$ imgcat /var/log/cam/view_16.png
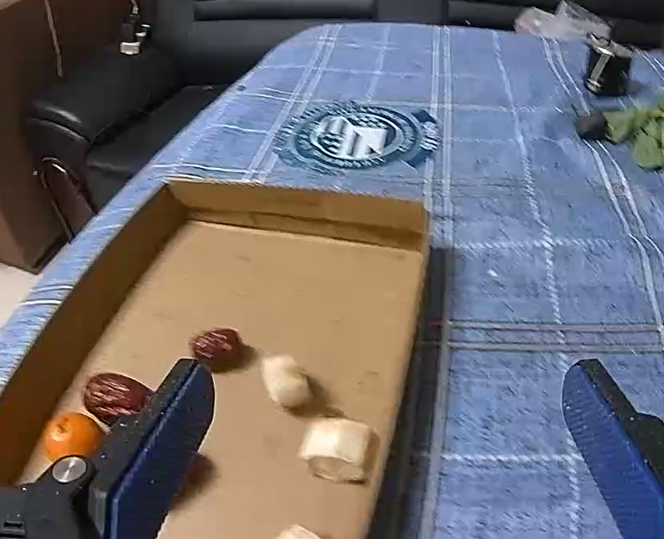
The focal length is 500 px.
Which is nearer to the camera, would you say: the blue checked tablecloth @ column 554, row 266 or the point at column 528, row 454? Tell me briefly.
Looks like the point at column 528, row 454.
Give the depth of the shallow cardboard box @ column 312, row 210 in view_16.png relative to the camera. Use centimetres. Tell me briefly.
Estimated at 34.3 cm.
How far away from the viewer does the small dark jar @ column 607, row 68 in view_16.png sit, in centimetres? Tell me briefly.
Close to 46.3 cm.
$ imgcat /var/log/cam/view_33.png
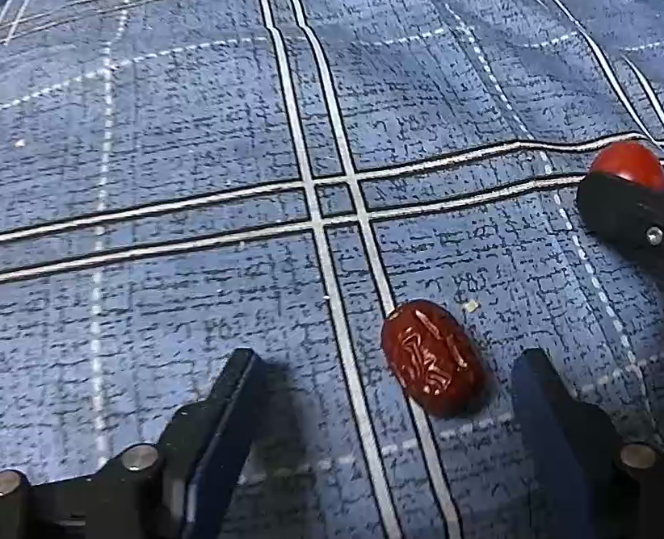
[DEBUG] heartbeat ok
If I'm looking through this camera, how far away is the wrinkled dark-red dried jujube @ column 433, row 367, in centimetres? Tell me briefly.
About 11.7 cm from the camera.
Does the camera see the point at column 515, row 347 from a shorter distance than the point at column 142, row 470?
no
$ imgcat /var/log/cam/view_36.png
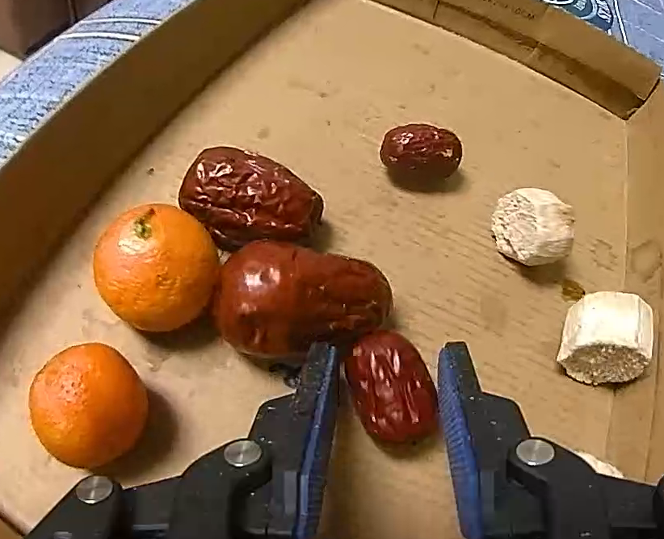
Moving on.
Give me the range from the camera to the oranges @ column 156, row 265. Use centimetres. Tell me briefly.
Its depth is about 11.9 cm.
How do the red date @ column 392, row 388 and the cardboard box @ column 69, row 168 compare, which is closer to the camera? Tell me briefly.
The closer one is the red date.
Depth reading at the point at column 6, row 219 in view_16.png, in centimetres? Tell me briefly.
Estimated at 134.0 cm.
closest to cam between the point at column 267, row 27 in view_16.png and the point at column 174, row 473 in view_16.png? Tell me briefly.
It looks like the point at column 174, row 473 in view_16.png is nearer.
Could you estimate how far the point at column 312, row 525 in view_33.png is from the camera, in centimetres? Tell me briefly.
11.2 cm, roughly.
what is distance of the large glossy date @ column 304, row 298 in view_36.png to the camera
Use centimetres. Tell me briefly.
About 12.1 cm from the camera.
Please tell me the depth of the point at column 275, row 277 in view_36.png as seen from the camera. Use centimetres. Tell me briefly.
About 12.1 cm.
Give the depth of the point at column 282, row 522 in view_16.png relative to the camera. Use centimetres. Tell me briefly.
21.2 cm, roughly.
